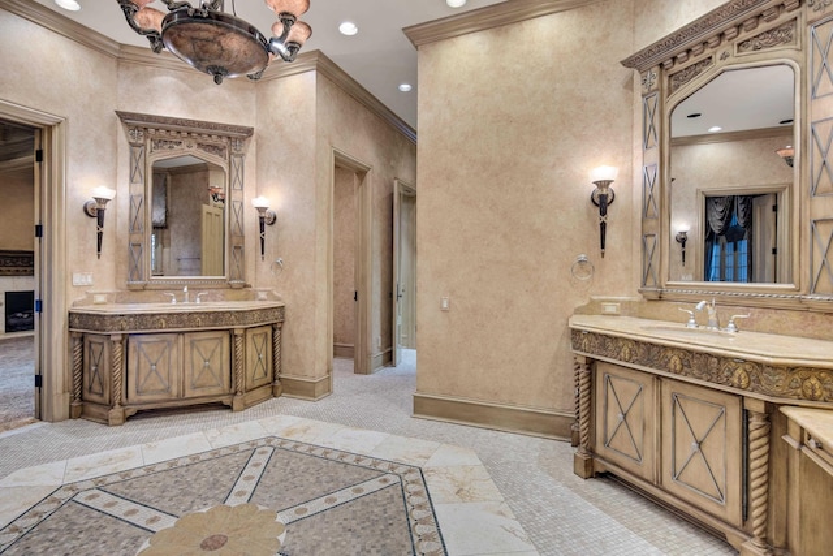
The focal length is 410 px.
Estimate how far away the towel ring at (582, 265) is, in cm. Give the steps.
Edge pixels: (582, 253), (582, 280)
Real size ≈ 21.7 cm
Size in pixels = 280 − 253 = 27 px
Depth = focal length × real size ÷ size in pixels = 410 × 21.7 ÷ 27 = 329.5 cm
